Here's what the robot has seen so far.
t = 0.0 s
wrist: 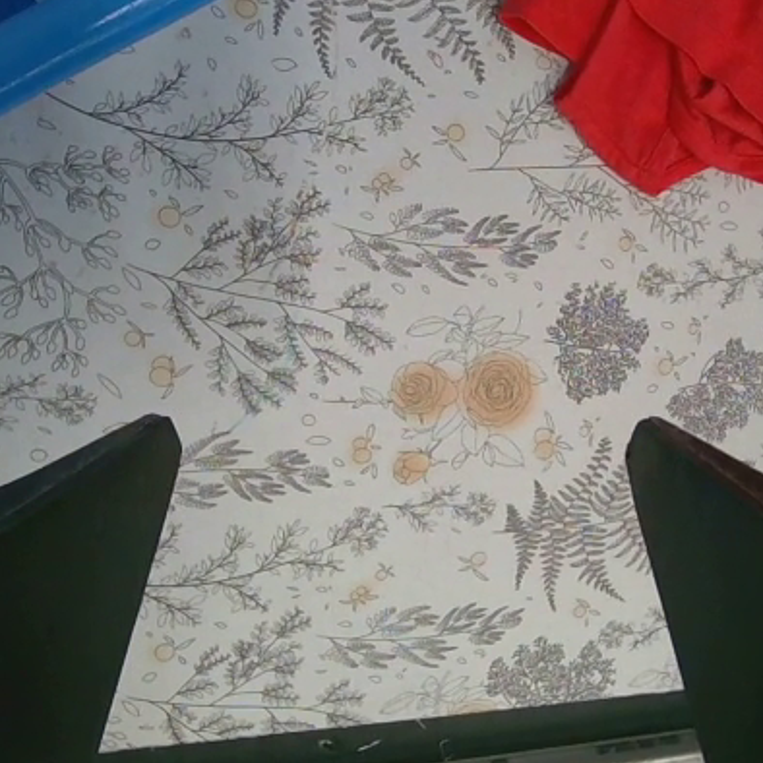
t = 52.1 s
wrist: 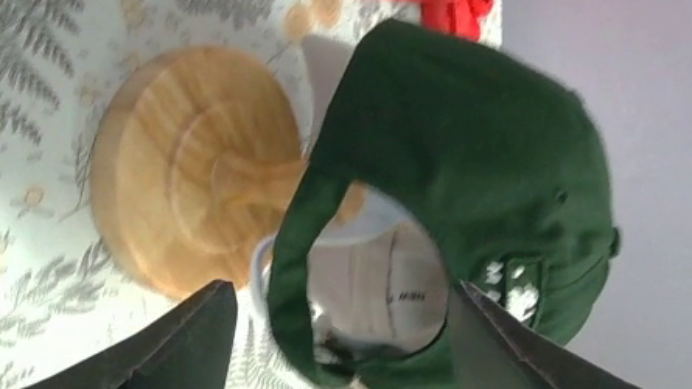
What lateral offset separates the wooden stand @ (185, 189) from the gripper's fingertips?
89 mm to the left
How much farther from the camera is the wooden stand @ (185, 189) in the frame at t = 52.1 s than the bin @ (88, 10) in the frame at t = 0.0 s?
148 mm
